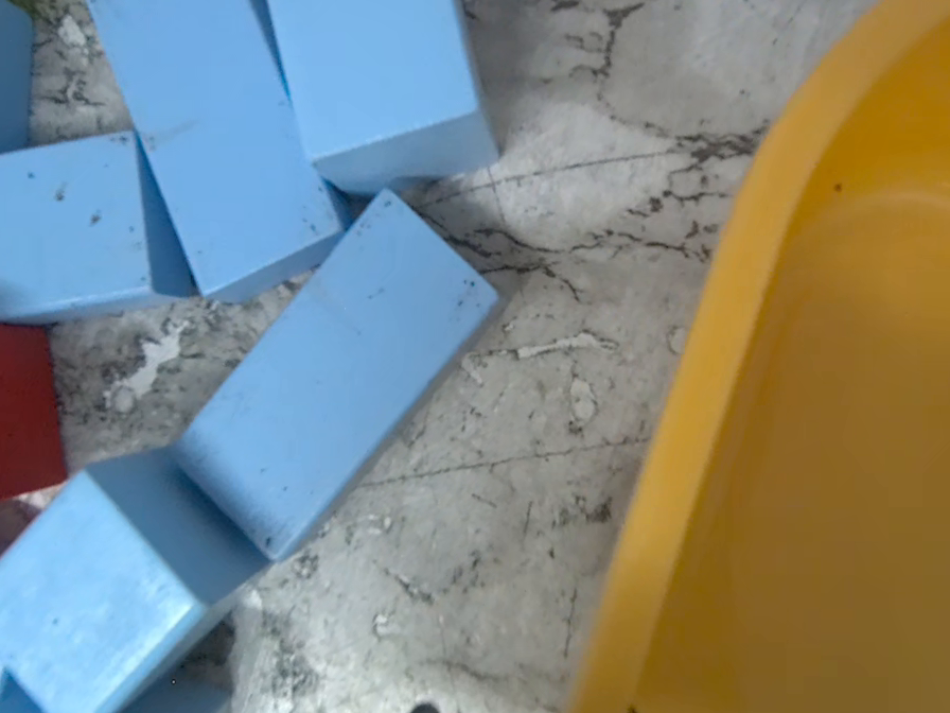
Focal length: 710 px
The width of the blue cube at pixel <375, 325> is 2.8 cm.
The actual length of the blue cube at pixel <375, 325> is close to 6.0 cm.
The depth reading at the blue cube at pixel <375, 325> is 12.7 cm.
